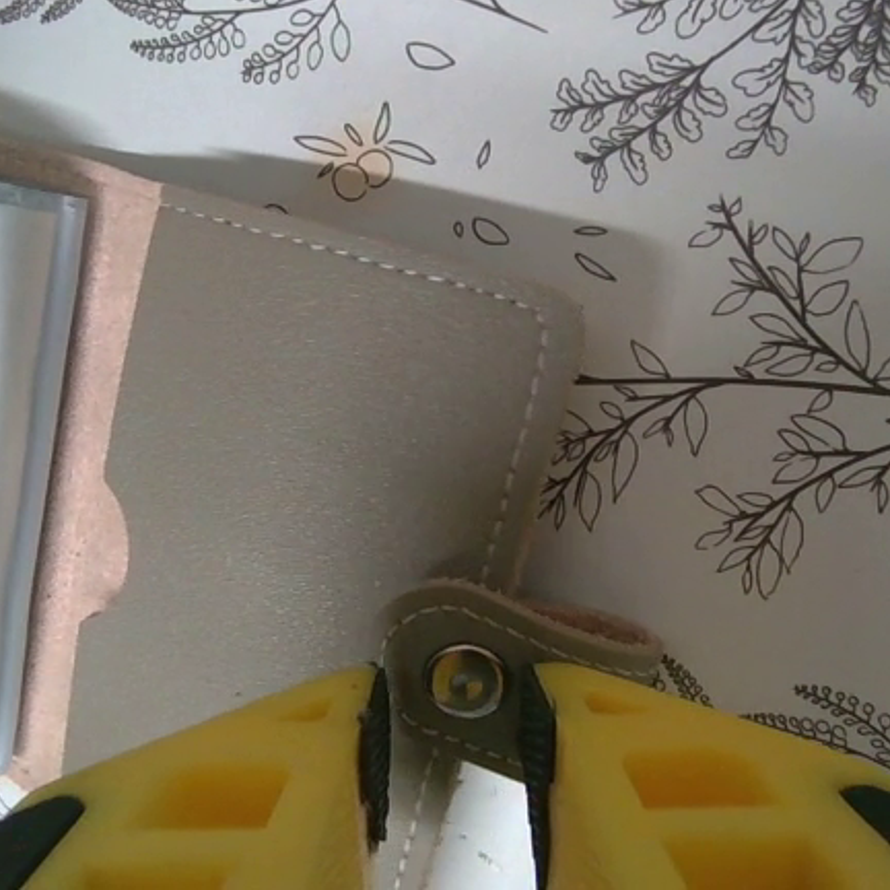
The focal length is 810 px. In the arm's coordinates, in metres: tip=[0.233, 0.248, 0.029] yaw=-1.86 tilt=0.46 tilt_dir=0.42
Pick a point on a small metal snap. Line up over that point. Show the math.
Small metal snap: pixel (466, 674)
Where the gripper would land: (457, 701)
Gap right in the picture ≈ 0.001 m
Gap up in the picture ≈ 0.003 m
Picture right, in the arm's axes = (cos(yaw), sin(yaw)) = (cos(-1.86), sin(-1.86)) = (-0.285, -0.958)
Picture up, in the arm's axes = (-sin(yaw), cos(yaw)) = (0.958, -0.285)
Move = gap right * picture right + gap up * picture up = 0.001 * (-0.285, -0.958) + 0.003 * (0.958, -0.285) = (0.003, -0.002) m
Target = tip + move = (0.233, 0.248) + (0.003, -0.002) = (0.236, 0.246) m
Length of the move = sqrt(0.003^2 + (-0.002)^2) = 0.004 m
Lined up already (within 0.02 m)? 0.004 < 0.02, so yes
